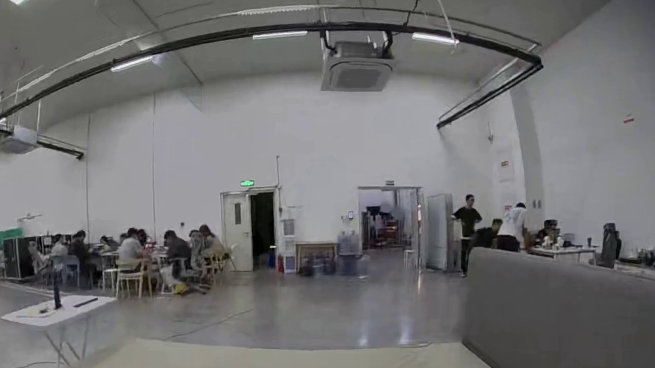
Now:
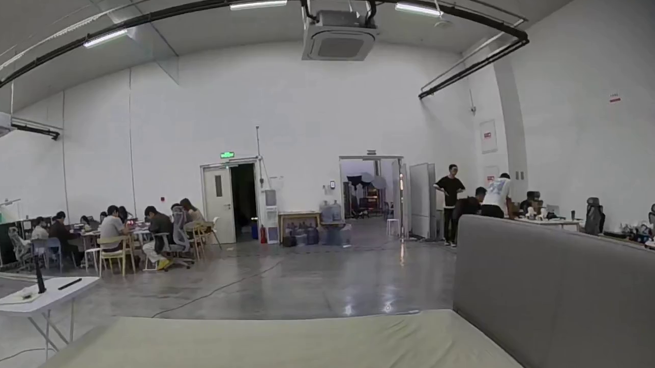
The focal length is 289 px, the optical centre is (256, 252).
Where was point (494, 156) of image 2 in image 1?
[511, 185]
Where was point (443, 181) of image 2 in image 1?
[460, 211]
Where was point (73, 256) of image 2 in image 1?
[91, 275]
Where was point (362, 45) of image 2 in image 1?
[379, 76]
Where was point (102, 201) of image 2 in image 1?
[123, 223]
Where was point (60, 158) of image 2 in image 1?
[83, 177]
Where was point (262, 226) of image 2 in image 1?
[280, 255]
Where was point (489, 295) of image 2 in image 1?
[497, 328]
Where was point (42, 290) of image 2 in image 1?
[58, 306]
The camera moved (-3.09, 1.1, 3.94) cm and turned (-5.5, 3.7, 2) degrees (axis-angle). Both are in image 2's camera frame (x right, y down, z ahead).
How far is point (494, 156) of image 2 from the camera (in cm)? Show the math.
Same point in image 1: (511, 185)
Lens distortion: too large to triangulate
Estimated depth ≈ 565.0 cm
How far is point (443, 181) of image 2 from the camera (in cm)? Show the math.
Same point in image 1: (460, 211)
Lens distortion: too large to triangulate
Estimated depth ≈ 518.9 cm
